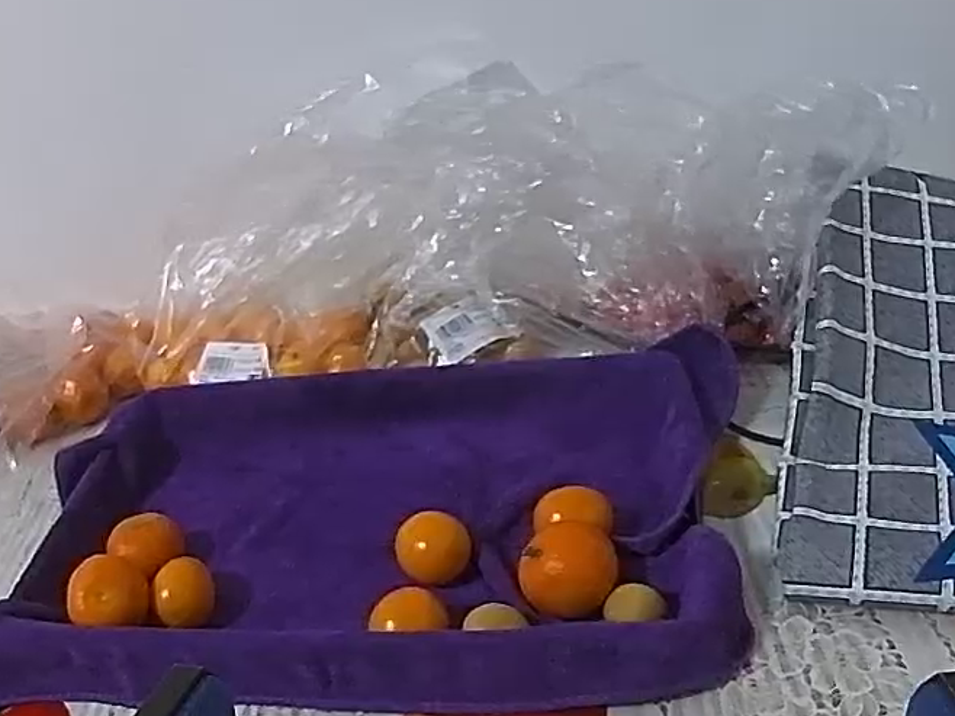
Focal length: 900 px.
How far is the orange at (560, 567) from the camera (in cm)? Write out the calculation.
Physical span ≈ 4.0 cm
Edge pixels: (522, 552), (613, 588)
Span in the image = √((613 − 522)² + (588 − 552)²) = 98 px
Depth = focal length × physical span ÷ span in the image = 900 × 4.0 ÷ 98 = 36.7 cm
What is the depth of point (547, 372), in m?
0.498
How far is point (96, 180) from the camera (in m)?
0.587
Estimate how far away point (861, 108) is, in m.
0.513
